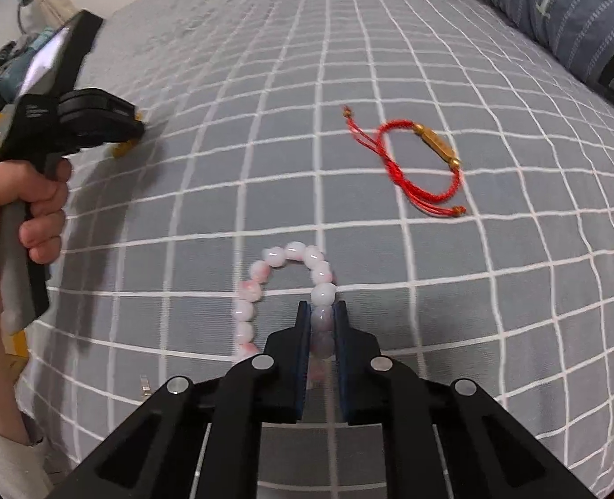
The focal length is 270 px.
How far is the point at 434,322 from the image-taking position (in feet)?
0.422

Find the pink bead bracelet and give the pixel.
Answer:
[282, 282]

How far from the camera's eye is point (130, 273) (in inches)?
6.45

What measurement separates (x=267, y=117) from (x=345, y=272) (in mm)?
141

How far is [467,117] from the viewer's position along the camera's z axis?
6.81 inches

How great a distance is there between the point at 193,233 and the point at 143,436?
0.455 ft

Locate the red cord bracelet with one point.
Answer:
[419,167]

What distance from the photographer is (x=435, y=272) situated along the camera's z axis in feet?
0.452

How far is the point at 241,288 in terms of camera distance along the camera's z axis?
14.7cm

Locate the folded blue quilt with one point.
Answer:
(583, 12)

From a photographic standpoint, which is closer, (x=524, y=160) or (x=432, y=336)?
(x=432, y=336)

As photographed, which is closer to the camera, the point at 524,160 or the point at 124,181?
the point at 524,160

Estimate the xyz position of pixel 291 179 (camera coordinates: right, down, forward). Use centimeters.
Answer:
(-1.0, -4.5, 17.2)

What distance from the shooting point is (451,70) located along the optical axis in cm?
20.4

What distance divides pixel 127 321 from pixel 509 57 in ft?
1.608

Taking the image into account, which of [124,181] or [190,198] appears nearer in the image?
[190,198]

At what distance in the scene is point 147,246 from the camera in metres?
0.169

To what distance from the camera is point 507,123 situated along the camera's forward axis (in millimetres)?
164

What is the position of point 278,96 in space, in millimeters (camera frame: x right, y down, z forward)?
(-27, -133, 212)

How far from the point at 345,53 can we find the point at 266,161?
0.570 feet
